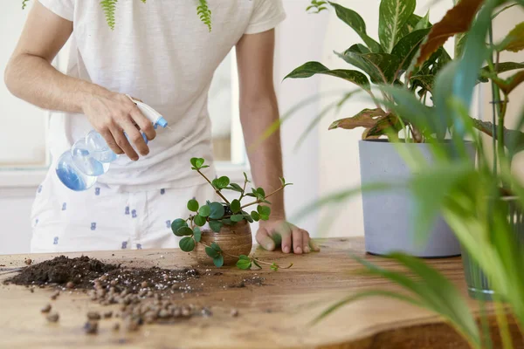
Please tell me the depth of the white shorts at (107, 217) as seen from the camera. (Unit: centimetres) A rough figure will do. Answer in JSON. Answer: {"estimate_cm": 194}
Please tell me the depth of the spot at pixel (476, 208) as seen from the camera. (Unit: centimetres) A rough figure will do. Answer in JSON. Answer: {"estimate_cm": 107}
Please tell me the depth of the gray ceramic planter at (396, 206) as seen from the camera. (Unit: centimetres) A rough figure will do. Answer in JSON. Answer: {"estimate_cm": 156}
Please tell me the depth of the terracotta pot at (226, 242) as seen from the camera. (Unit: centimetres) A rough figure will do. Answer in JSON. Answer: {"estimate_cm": 152}
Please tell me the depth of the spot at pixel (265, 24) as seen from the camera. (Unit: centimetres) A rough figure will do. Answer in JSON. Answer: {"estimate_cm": 197}
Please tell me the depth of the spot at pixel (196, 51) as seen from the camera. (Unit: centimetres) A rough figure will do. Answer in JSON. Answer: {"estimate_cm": 195}
